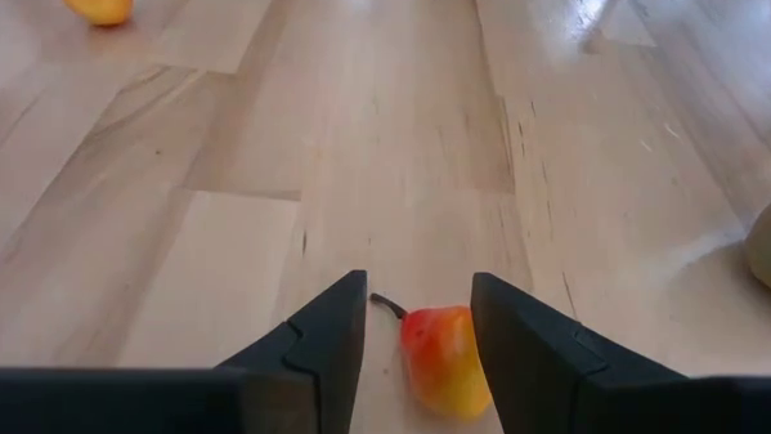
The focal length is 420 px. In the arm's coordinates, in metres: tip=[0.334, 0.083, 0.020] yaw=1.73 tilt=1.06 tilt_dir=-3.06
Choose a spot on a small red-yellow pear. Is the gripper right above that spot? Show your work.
Small red-yellow pear: at (439, 354)
Going straight down, the gripper lands at: (415, 320)
Gap right in the picture ≈ 0.005 m
Gap up in the picture ≈ -0.013 m
Picture right, in the arm's axes = (cos(yaw), sin(yaw)) = (cos(1.73), sin(1.73)) = (-0.159, 0.987)
Picture up, in the arm's axes = (-sin(yaw), cos(yaw)) = (-0.987, -0.159)
Move = gap right × picture right + gap up × picture up = 0.005 × (-0.159, 0.987) + (-0.013) × (-0.987, -0.159) = (0.012, 0.007) m
New position = tip + move = (0.334, 0.083) + (0.012, 0.007) = (0.346, 0.090) m
Length of the move = √(0.012² + 0.007²) = 0.014 m
Lined up (within 0.02 m)? 0.014 < 0.02, so yes
